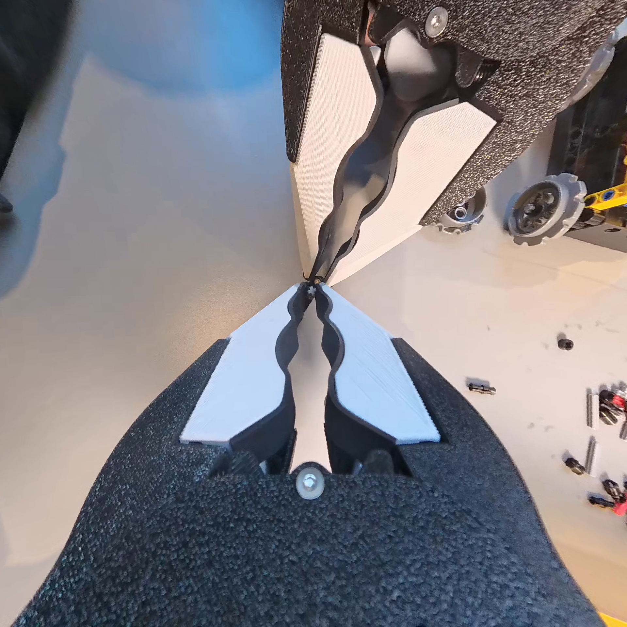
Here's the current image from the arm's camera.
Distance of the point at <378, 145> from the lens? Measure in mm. Looks like 165 mm.
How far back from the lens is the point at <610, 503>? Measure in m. 0.179 m or so.
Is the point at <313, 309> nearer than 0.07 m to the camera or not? No.
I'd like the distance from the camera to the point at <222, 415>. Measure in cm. Somewhere near 6.8 cm.
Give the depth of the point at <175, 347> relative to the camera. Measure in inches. Somewhere near 6.3 in.
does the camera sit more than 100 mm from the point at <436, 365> Yes.
